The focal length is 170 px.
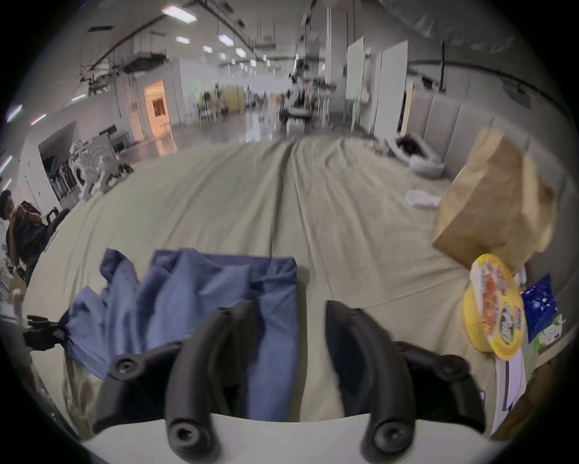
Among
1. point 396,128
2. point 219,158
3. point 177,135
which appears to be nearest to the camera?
point 219,158

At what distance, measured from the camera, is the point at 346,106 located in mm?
3723

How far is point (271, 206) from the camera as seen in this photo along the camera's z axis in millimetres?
331

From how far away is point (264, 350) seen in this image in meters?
0.150

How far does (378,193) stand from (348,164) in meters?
0.168

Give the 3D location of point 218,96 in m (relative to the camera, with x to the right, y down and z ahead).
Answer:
(-2.537, -4.842, 4.501)

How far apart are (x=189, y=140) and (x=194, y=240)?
423.7cm

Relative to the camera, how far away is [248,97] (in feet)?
15.228

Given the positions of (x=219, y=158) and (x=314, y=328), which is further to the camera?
(x=219, y=158)

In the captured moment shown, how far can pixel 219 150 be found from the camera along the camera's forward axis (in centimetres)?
62.3

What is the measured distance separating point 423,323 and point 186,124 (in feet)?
24.228

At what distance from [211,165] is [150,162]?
20.34 inches

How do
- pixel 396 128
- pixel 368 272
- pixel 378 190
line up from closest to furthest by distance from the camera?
pixel 368 272
pixel 378 190
pixel 396 128

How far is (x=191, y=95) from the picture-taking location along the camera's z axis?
418.2 centimetres

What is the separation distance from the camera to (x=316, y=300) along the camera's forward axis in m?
0.200

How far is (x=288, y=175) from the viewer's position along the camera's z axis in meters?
0.426

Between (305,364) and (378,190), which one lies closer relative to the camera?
(305,364)

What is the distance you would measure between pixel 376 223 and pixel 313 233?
12.7 centimetres

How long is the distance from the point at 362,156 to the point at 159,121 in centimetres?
771.0

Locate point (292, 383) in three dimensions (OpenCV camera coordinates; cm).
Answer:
(0.3, 15.0, 12.8)

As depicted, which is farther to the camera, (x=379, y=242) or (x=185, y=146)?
(x=185, y=146)

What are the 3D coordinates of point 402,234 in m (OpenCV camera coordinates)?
(0.209, 0.004, 0.274)

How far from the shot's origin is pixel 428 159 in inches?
17.19
